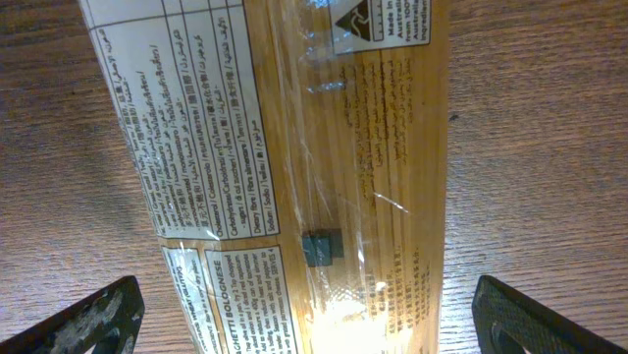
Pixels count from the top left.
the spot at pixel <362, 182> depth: 0.071 m
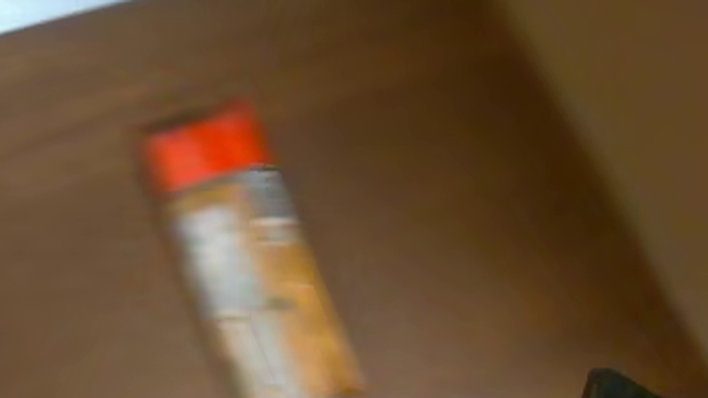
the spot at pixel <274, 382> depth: 0.449 m
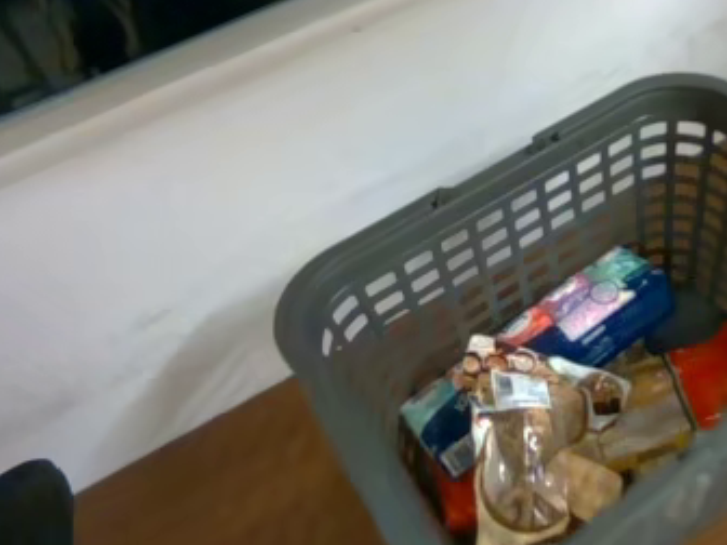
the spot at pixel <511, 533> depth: 0.536 m
